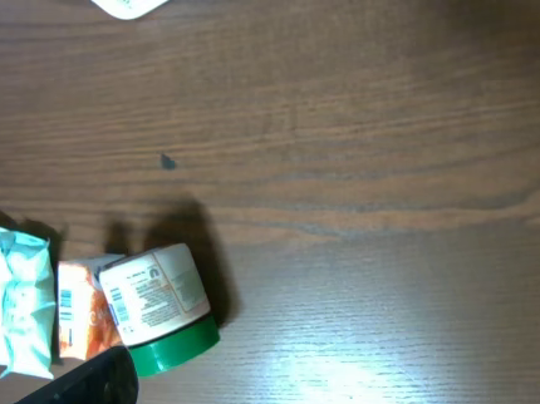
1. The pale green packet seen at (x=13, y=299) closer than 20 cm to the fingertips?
Nope
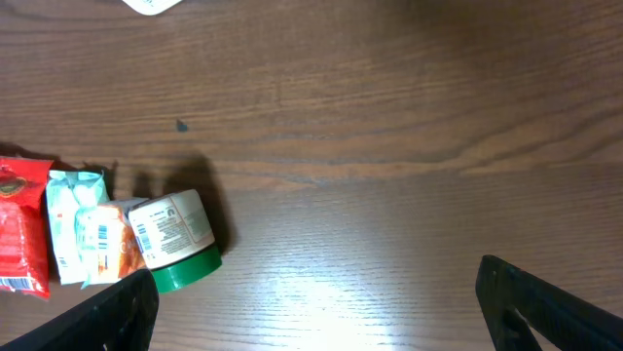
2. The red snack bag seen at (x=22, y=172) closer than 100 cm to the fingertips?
Yep
